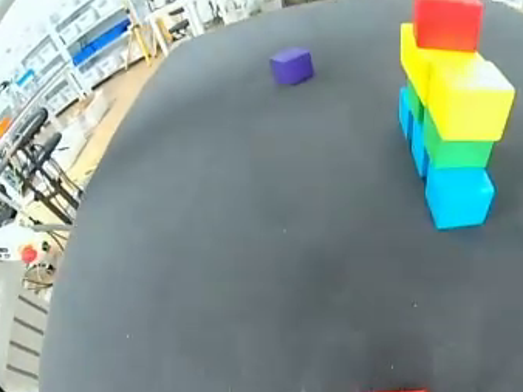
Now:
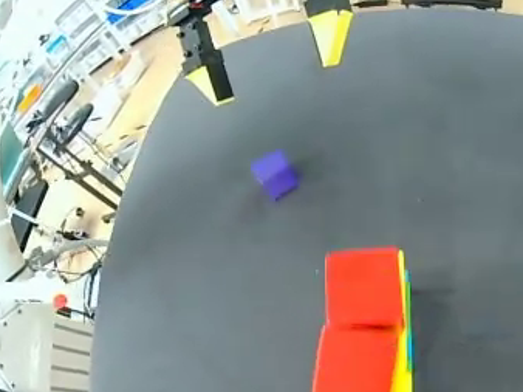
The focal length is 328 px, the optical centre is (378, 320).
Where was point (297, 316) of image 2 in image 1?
[329, 144]
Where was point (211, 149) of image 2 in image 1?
[217, 74]
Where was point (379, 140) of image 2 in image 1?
[382, 50]
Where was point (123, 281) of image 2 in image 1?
[112, 180]
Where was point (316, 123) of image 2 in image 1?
[321, 46]
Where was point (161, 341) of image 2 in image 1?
[155, 207]
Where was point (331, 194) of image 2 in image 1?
[348, 76]
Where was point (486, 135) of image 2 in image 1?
hidden
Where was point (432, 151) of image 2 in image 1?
hidden
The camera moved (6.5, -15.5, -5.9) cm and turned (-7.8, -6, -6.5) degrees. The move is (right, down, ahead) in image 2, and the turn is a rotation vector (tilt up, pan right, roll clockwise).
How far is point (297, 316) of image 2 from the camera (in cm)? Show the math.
Match in image 1: (329, 144)
Lens distortion: too large to triangulate
Depth by eye: about 25.3 cm
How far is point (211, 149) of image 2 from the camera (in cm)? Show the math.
Match in image 1: (217, 74)
Lens distortion: too large to triangulate
Depth by eye: about 31.0 cm
